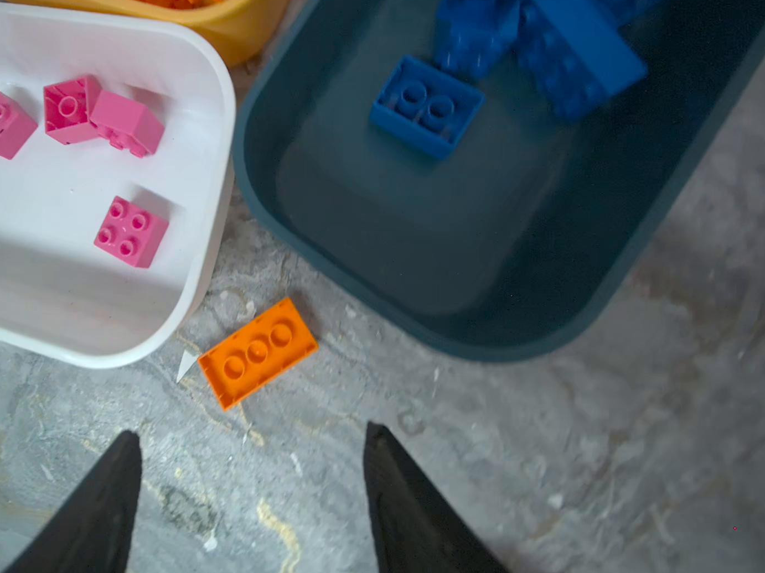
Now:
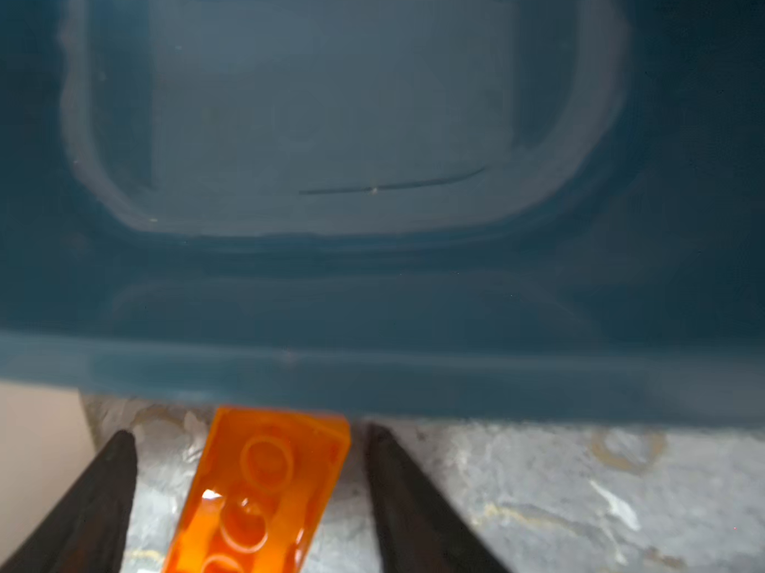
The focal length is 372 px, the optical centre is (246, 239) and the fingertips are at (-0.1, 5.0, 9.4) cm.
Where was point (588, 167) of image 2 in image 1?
[457, 314]
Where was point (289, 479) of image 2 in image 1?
[286, 347]
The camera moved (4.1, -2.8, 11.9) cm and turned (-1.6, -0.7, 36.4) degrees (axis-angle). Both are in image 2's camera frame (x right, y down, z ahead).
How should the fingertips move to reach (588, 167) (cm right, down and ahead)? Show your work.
In image 1: (457, 314)
Lens distortion: small
Corrected for the turn = (457, 314) rotated by (1.6, 0.7, -36.4) degrees = (463, 163)
Disparity in x = 463 - 588 = -125 px
Pixels from centre = 463 - 246 = 217 px
Depth = (focal length * move right - pixels from centre * move ahead) / disparity = (372 * 4.1 - 217 * 11.9) / (-125) = (1525.2 - 2582.3) / (-125) = -1057.1 / (-125) = 8.5 cm
Right of the camera = (x - centre x) * depth / focal length = (588 - 246) * 8.5 / 372 = 7.8 cm
Down from the camera = (y - centre y) * depth / focal length = (167 - 239) * 8.5 / 372 = -1.6 cm
Offset = (right, down, depth) - fingertips = (7.8, -1.6, 8.5) - (-0.1, 5.0, 9.4) = (7.9, -6.6, -0.9) cm
Is that point where the fingertips would close? no
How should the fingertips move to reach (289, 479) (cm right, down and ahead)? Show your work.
In image 1: (286, 347)
Lens distortion: small
Corrected for the turn = (286, 347) rotated by (1.6, 0.7, -36.4) degrees = (343, 291)
Disparity in y = 291 - 479 = -188 px
Pixels from centre = 291 - 239 = 52 px
Depth = (focal length * move down - pixels from centre * move ahead) / disparity = (372 * (-2.8) - 52 * 11.9) / (-188) = (-1041.6 - 618.8) / (-188) = -1660.4 / (-188) = 8.8 cm
Right of the camera ≈ 1.0 cm
Down from the camera ≈ 5.4 cm
Offset = (right, down, depth) - fingertips = (1.0, 5.4, 8.8) - (-0.1, 5.0, 9.4) = (1.1, 0.4, -0.6) cm
Is that point where the fingertips would close? yes
